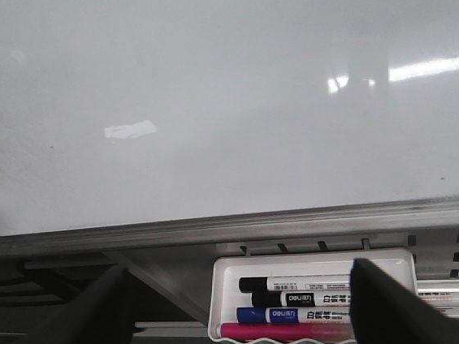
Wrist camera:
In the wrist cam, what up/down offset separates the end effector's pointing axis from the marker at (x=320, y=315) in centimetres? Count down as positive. 18.1
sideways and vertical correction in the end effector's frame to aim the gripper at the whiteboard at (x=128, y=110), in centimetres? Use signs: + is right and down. (-7.6, -2.0)
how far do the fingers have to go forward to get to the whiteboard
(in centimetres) 18.2
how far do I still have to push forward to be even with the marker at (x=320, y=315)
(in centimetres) 21.2
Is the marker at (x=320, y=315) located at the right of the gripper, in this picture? yes
